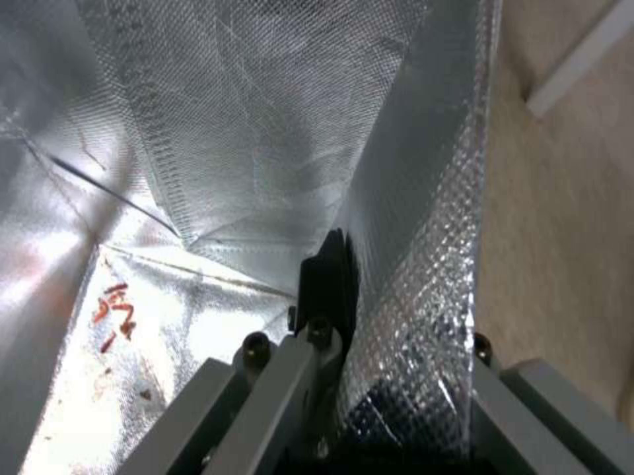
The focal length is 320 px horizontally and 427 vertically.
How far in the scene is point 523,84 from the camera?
1.844ft

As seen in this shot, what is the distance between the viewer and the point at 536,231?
0.441 meters

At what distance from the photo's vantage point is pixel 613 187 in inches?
20.83

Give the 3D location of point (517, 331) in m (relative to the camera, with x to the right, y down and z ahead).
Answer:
(0.229, 0.079, 0.371)

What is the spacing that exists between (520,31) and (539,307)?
0.445 meters

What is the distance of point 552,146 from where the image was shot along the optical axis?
1.725 ft

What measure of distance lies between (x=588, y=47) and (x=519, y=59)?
0.127 meters

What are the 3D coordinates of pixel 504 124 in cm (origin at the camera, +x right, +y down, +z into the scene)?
(29.7, -14.0, 51.2)

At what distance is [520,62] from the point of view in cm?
58.4

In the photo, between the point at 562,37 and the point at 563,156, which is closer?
the point at 563,156

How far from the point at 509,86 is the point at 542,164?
0.122m

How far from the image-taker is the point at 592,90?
61.4 centimetres

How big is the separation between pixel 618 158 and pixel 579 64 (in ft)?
0.588

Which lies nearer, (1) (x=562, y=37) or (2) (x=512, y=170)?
(2) (x=512, y=170)

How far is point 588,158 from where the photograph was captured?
0.540 m

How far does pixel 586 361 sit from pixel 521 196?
0.582ft

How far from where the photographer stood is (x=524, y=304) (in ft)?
1.274

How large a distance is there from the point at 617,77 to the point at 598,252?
393mm

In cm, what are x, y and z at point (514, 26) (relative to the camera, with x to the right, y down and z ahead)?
(37.7, -31.2, 61.6)

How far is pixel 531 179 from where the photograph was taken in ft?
1.580

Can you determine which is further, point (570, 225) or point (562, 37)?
point (562, 37)
